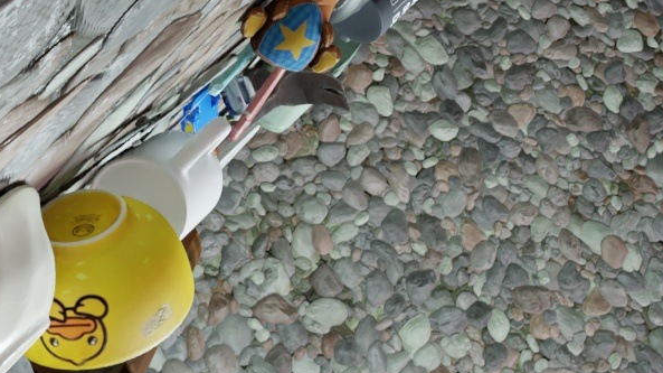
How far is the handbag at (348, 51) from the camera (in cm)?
107.4
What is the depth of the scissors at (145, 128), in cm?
67.4
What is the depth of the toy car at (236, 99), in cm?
85.1
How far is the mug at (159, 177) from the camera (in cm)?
74.2
